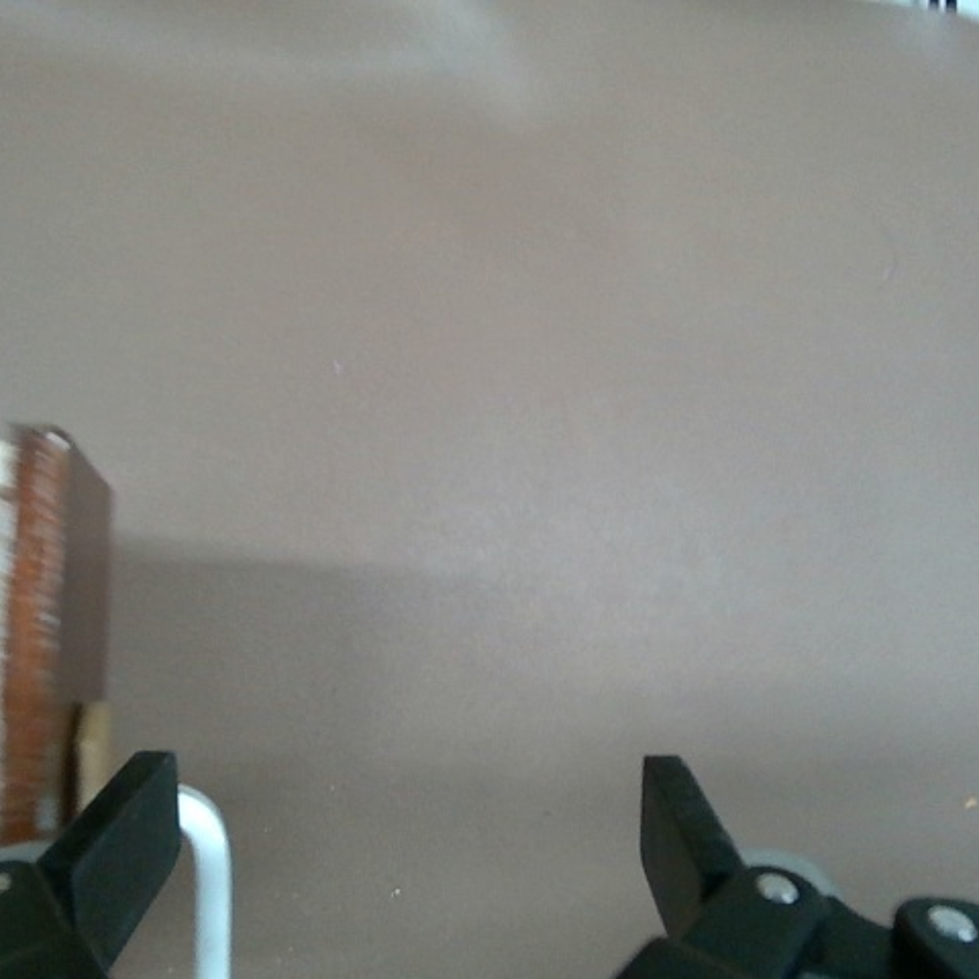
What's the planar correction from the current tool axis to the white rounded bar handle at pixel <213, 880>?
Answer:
left: 3.6 inches / down: 4.2 inches
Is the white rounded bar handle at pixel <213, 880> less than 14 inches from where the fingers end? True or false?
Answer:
true
